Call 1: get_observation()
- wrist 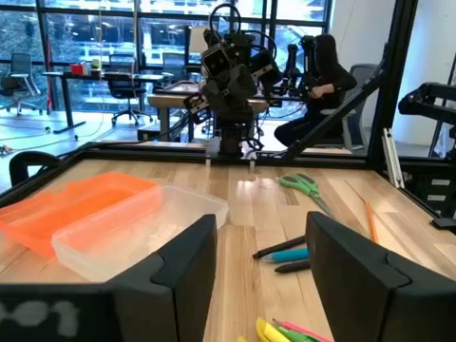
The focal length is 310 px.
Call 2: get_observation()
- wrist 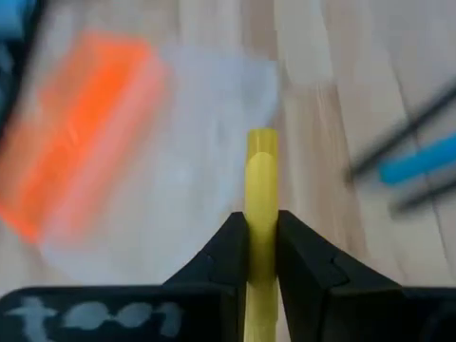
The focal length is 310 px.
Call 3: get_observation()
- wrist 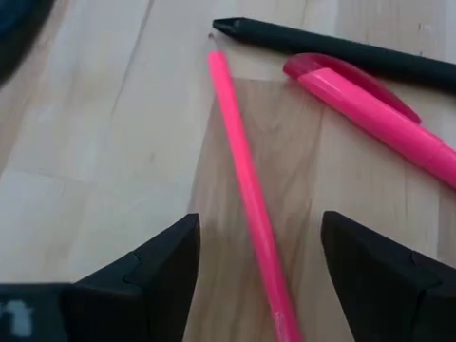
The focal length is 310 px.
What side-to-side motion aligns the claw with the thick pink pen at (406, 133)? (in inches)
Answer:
right 2 inches
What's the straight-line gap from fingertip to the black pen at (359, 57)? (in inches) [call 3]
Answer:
3 inches
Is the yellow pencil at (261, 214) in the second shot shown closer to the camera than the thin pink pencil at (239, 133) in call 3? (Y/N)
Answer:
Y
